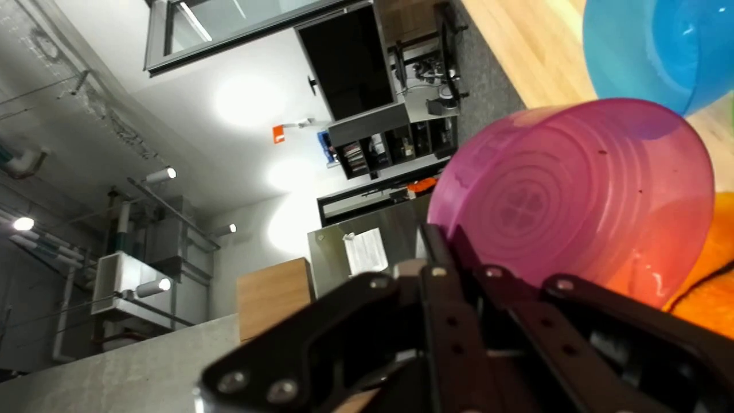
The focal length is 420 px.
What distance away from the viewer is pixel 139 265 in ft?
13.563

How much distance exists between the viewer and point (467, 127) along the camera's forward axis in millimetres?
5275

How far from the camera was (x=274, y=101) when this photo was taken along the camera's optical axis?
4.535 metres

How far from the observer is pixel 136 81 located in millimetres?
4011

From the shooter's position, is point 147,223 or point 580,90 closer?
point 580,90

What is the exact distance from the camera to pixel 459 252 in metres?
0.143

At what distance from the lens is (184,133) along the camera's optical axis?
4605 mm

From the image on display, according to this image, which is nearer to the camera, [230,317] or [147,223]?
[230,317]

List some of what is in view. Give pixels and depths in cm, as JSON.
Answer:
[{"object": "ceiling spotlights", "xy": [161, 174], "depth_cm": 455.1}, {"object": "pale wall", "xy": [246, 99], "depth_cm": 443.3}, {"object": "purple bowl", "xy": [574, 200], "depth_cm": 19.7}]

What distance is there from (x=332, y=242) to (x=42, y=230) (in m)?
3.303

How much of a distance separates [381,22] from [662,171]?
14.572 ft

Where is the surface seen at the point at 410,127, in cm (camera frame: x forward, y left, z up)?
(522.2, -53.6, 98.7)

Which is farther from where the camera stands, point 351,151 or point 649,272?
point 351,151

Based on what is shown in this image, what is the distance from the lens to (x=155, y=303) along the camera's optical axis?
4201 millimetres

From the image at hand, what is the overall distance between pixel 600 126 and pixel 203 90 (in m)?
4.554

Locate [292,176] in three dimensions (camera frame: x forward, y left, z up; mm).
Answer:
(5583, 1002, 400)

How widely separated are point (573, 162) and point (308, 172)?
5495 mm

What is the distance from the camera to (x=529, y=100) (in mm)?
600
